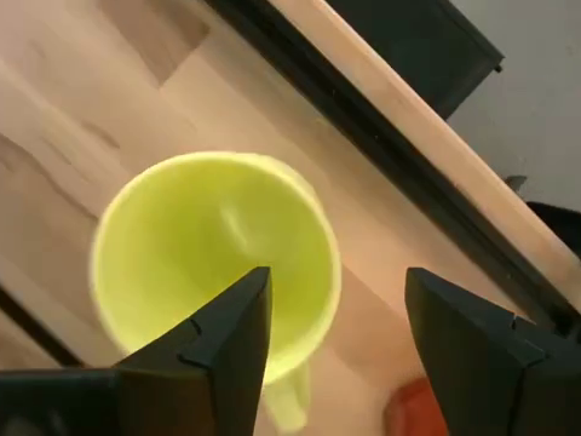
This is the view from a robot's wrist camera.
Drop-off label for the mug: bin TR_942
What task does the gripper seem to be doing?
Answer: It seems to be reaching down to grasp the yellow-green mug.
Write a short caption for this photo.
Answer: A gripper with black fingers hovers over a yellow-green mug on a wooden surface.
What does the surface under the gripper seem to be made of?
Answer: Light-coloured wood
I want to know how far point column 449, row 377 is from the yellow mug near column 214, row 262. [m]
Answer: approx. 0.141 m
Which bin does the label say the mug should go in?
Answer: The label says the mug should go in bin TR_942.
